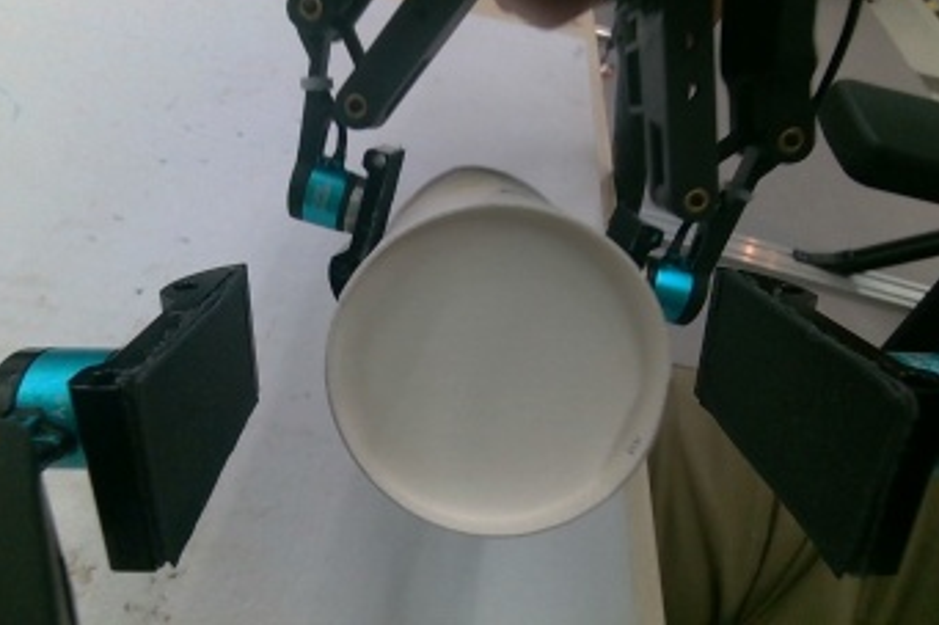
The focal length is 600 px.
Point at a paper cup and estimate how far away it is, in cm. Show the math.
Pixel: (499, 370)
Opposite edges: (356, 272), (640, 462)
Apparent span = sqrt((640 - 356)**2 + (462 - 272)**2) = 342 px
Real span ~ 5.5 cm
Depth = focal length * real span / apparent span = 600 * 5.5 / 342 = 9.6 cm
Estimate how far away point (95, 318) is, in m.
0.231
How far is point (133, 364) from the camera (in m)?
0.073
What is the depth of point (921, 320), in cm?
38.8
